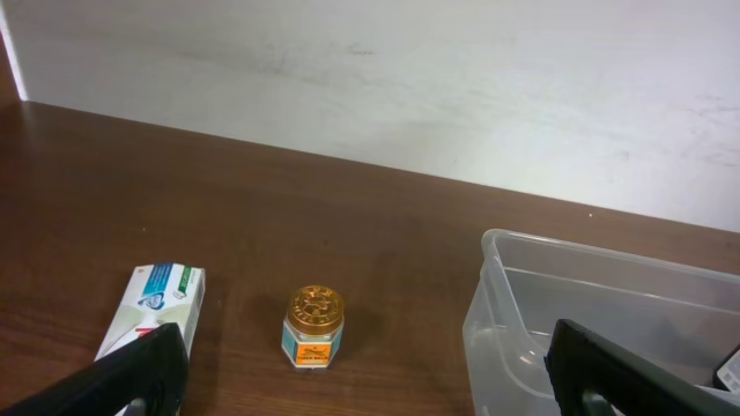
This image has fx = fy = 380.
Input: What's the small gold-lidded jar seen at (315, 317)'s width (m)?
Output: 0.040m
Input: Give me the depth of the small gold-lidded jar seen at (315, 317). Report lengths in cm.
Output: 25.5cm
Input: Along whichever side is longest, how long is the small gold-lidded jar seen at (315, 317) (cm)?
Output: 5.9cm
